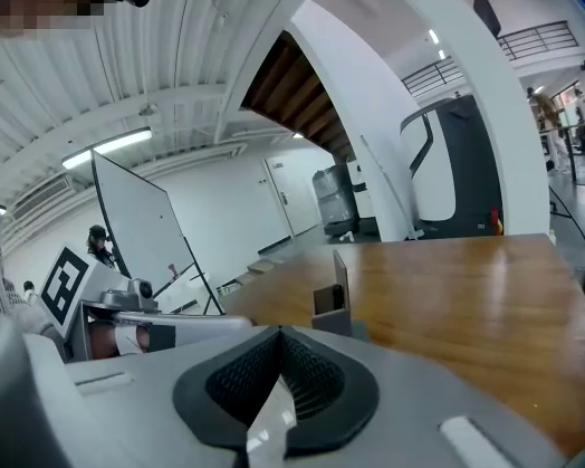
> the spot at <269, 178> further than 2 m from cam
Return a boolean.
True
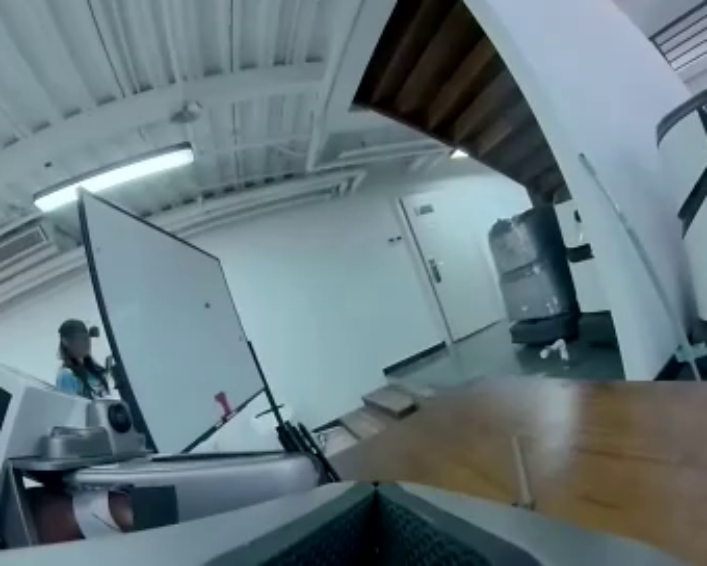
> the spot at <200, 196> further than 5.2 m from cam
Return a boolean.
False
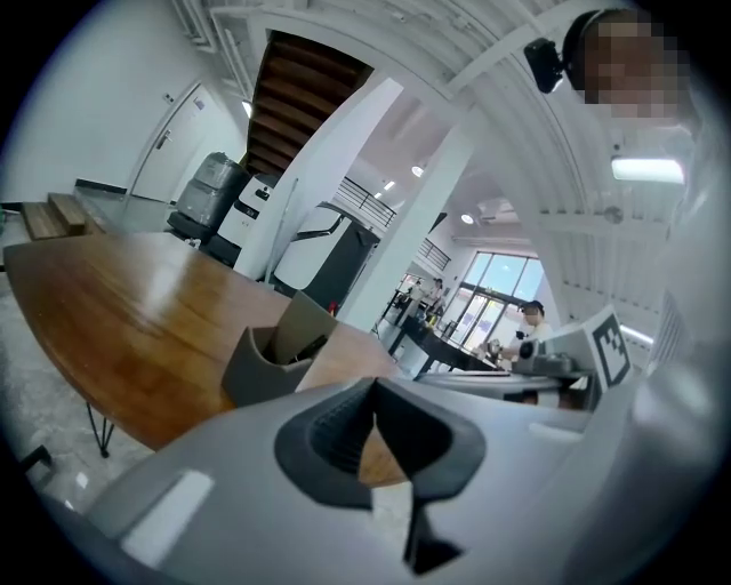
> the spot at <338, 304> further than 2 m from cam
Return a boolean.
False
